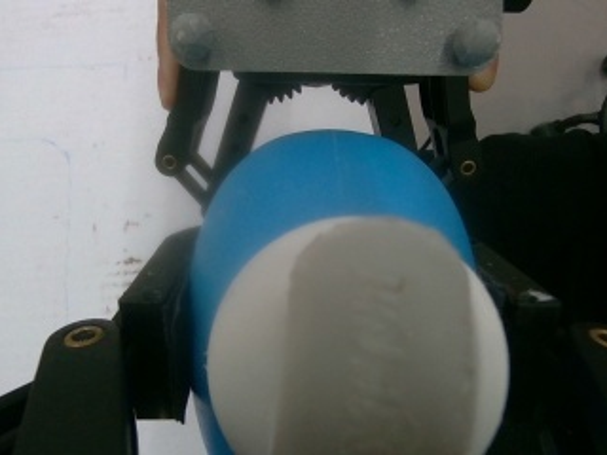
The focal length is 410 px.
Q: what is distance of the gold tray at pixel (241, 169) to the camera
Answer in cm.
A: gold tray not visible
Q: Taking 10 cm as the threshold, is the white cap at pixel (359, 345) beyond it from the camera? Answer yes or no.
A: no
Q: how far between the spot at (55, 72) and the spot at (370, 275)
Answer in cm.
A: 44 cm
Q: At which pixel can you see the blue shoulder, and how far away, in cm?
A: (321, 179), 7 cm
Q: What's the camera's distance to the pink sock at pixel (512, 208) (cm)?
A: not in view
